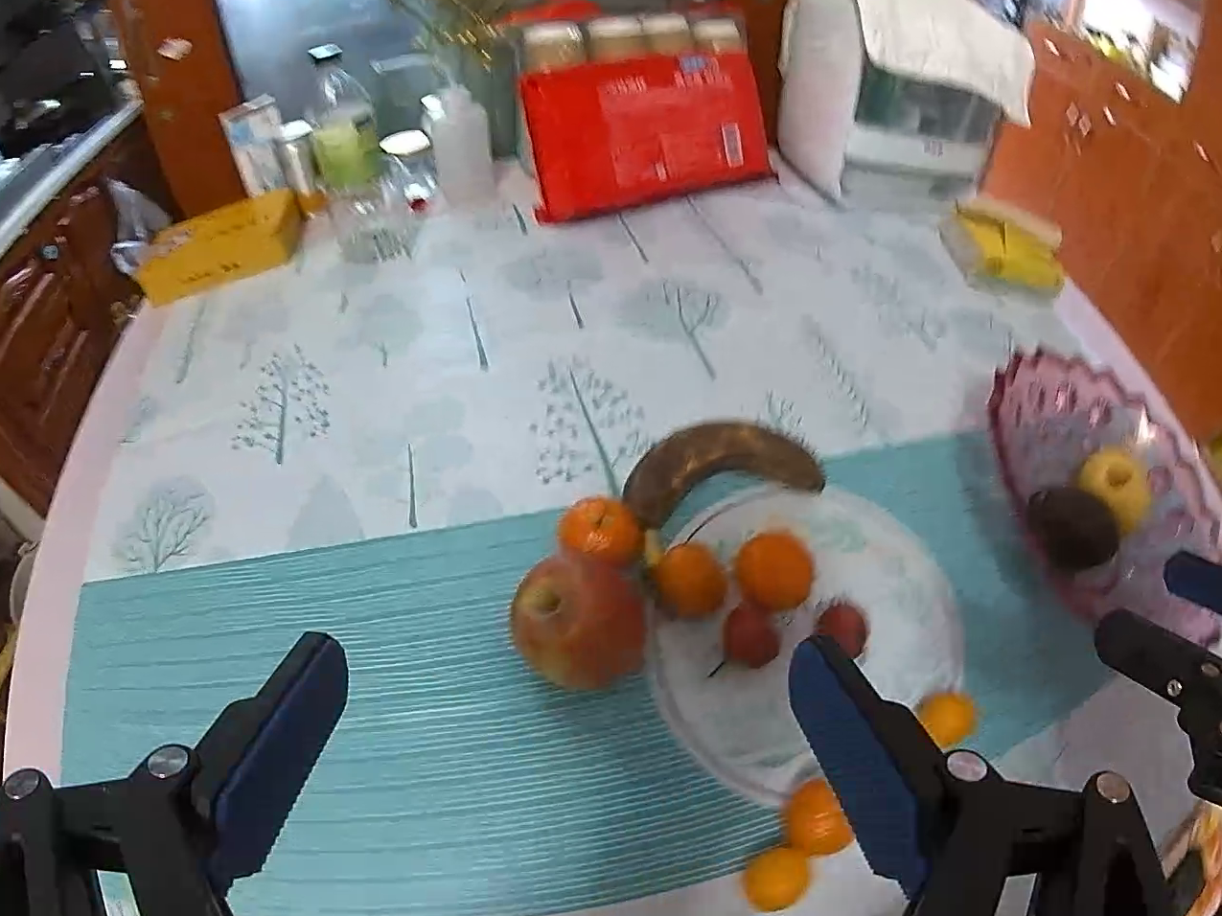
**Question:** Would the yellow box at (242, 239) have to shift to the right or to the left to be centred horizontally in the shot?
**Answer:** right

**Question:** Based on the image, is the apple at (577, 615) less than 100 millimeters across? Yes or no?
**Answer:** Yes

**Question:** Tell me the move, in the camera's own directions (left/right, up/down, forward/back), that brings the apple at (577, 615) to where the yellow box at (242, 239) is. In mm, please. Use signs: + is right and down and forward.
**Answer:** -333, -308, 240

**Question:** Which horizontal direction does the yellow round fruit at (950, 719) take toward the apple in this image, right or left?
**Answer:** left

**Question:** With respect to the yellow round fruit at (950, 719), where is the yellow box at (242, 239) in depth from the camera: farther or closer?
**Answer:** farther

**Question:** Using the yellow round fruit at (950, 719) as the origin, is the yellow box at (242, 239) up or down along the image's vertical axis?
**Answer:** up

